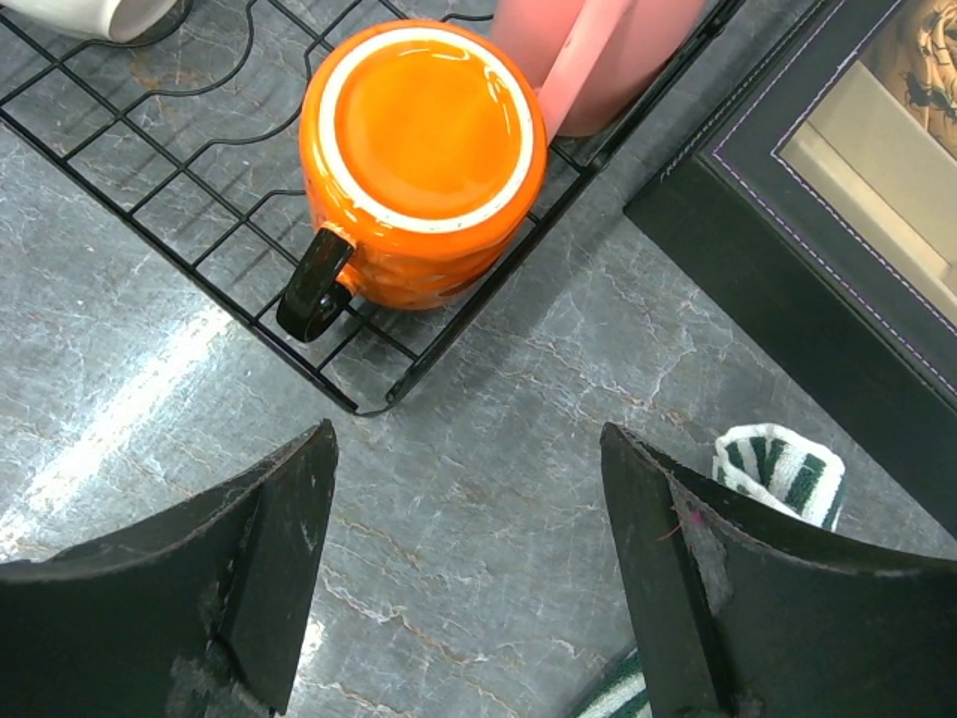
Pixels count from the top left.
Suppose the orange mug at (423, 135) gets carried past the pink mug at (589, 56) to its far side. Would it go left or right across the image? Format: JSON
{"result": "right"}
A lid slides in horizontally and hides the pink mug at (589, 56) only after hiding the orange mug at (423, 135). From which side of the image does it enter: left or right? Format: JSON
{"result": "left"}
